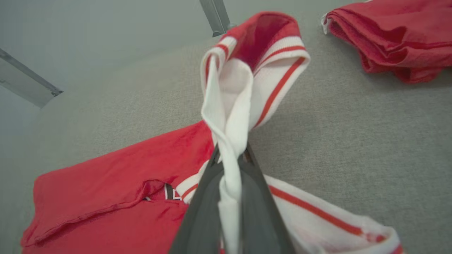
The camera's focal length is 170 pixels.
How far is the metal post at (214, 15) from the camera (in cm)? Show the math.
Real span ≈ 6.7 cm
Edges: (207, 18), (226, 11)
Span in the image = sqrt((226 - 207)^2 + (18 - 11)^2) = 20 px
Distance = focal length * real span / span in the image = 170 * 6.7 / 20 = 57.0 cm
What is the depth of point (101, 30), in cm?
63.0
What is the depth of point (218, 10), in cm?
54.9
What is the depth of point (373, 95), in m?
0.172
